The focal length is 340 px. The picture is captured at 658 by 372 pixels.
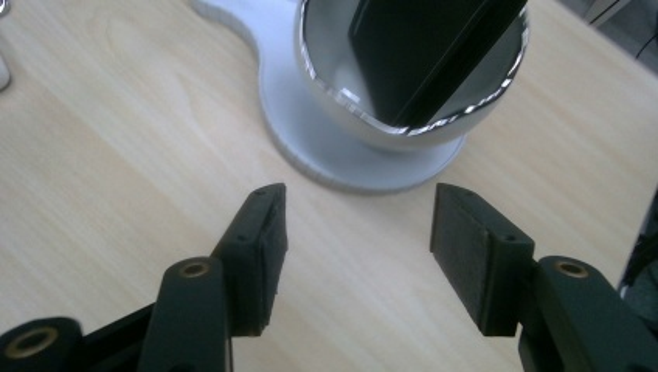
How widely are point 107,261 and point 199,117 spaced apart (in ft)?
0.37

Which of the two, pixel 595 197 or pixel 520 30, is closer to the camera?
pixel 520 30

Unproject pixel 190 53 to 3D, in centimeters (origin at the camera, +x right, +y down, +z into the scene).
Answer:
(-10.6, -10.2, 25.8)

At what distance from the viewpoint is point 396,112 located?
7.70 inches

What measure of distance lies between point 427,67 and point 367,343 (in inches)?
6.74

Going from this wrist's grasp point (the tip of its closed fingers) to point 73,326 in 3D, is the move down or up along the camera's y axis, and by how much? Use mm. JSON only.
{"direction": "down", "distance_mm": 17}

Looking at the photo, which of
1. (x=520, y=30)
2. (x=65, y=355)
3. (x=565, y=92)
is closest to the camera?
(x=65, y=355)

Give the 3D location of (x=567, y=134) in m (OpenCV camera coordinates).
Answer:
(0.217, -0.047, 0.304)

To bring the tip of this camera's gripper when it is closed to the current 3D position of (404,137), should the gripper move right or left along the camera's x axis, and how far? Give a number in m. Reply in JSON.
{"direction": "right", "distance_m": 0.034}

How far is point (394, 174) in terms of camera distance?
0.796 feet

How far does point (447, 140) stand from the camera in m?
0.20

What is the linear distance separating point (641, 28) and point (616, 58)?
1.67 m

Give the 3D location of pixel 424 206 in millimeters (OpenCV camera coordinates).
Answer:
(73, 16, 256)

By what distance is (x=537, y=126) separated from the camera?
300mm

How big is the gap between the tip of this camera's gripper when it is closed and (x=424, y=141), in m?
0.10

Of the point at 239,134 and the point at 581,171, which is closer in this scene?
the point at 239,134

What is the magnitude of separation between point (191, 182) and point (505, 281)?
0.21 metres

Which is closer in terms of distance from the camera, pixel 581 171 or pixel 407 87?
pixel 407 87

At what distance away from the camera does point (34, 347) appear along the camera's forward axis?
0.05 m

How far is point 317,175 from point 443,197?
0.15 meters

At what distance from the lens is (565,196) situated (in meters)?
0.28

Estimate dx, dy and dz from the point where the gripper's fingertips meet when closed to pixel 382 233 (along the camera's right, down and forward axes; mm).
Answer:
(30, 28, 131)

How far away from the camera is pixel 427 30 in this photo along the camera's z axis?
0.537ft

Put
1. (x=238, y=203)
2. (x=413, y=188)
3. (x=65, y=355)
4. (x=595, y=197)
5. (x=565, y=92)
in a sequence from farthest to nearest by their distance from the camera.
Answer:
(x=565, y=92), (x=595, y=197), (x=413, y=188), (x=238, y=203), (x=65, y=355)

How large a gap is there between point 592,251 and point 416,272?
0.15 m

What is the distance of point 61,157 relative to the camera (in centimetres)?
21.9

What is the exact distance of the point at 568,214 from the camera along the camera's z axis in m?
0.28
